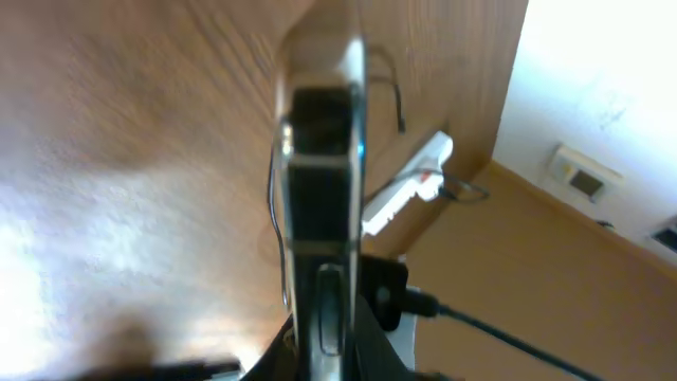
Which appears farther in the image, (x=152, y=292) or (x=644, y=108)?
(x=644, y=108)

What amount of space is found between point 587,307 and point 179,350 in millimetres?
845

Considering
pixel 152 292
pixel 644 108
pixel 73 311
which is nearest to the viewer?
pixel 73 311

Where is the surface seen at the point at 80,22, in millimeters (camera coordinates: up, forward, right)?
(86, 174, -132)

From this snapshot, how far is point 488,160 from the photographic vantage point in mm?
953

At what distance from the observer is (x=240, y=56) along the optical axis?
24.8 centimetres

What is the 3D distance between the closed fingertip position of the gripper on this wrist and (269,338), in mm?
601

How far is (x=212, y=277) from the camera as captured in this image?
1.277 feet

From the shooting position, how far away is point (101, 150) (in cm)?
21.9

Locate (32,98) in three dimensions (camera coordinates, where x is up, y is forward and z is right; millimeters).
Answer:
(49, 179, -162)

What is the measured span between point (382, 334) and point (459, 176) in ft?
2.745

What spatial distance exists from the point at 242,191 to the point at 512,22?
19.10 inches

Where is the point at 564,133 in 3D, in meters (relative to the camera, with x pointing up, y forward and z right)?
(0.114, 0.683, 0.451)

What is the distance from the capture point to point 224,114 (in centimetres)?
26.8

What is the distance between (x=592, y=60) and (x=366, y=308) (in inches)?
23.98

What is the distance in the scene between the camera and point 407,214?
0.743 metres

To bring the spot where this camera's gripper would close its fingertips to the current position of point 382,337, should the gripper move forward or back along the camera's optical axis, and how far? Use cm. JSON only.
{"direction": "back", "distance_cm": 2.5}

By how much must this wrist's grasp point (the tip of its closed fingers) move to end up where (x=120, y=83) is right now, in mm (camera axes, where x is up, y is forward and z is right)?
(98, 108, -130)

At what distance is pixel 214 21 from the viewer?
0.219 metres

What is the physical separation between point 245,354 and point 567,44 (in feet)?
2.394

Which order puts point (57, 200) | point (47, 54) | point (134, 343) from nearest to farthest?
point (47, 54)
point (57, 200)
point (134, 343)

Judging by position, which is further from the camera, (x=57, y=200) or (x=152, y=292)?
(x=152, y=292)

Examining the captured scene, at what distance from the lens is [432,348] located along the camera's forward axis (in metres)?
0.810

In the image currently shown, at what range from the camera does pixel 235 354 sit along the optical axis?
57.0 centimetres

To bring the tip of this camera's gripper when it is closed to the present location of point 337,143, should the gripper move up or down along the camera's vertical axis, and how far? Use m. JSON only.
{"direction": "up", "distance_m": 0.040}

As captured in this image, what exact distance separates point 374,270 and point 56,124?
205 millimetres

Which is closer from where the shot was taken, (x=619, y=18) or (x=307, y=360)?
(x=307, y=360)
